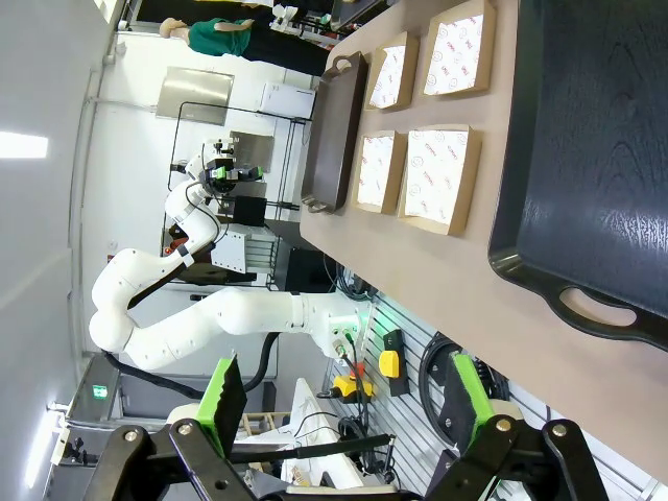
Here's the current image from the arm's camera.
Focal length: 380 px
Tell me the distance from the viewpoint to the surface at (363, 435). 88.5 cm
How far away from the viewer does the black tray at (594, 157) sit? 29.3 cm
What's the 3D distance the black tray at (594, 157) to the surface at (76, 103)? 396.0 cm
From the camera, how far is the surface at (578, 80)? 30.2 cm
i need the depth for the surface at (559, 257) 33.2 cm
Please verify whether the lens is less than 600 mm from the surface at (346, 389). No
